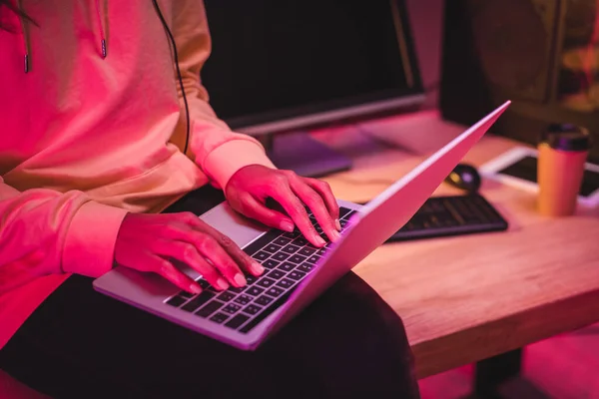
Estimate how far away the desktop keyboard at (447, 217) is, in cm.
94.5
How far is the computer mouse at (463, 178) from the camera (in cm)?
106.6
